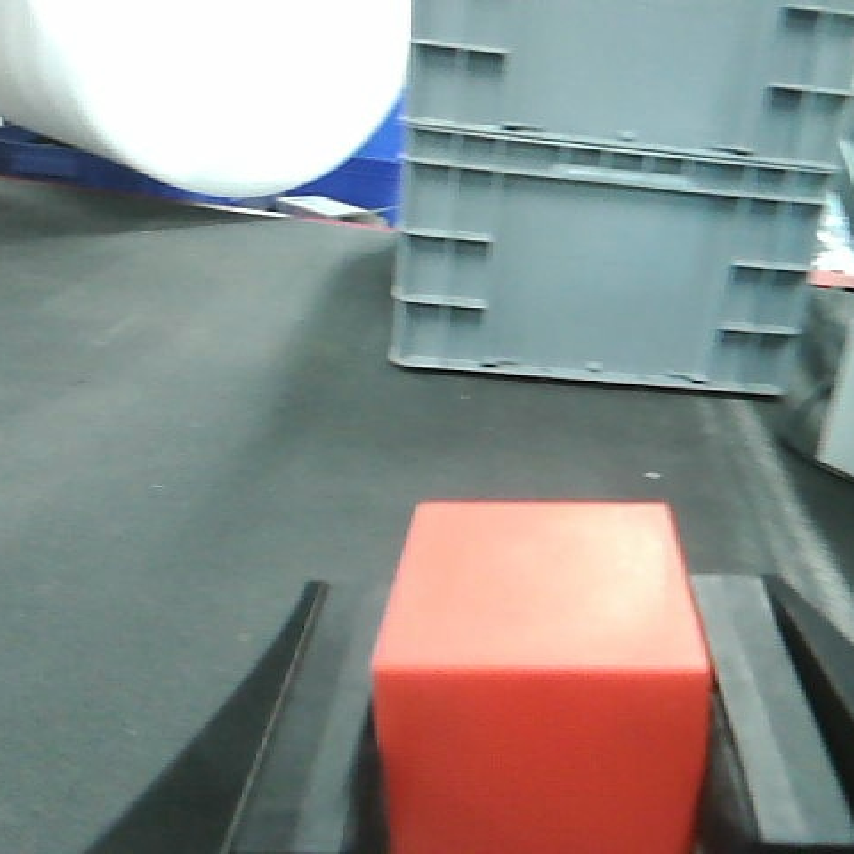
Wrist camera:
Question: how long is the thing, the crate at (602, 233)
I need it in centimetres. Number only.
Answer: 38.1

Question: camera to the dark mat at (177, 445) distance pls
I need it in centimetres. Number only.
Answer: 65.9

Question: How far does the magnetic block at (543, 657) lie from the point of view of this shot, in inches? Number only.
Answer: 3.4

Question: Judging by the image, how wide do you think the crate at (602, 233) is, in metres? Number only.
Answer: 0.218

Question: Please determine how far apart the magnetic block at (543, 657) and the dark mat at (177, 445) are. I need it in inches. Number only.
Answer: 24.8

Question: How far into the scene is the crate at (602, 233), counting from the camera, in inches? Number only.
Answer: 32.1

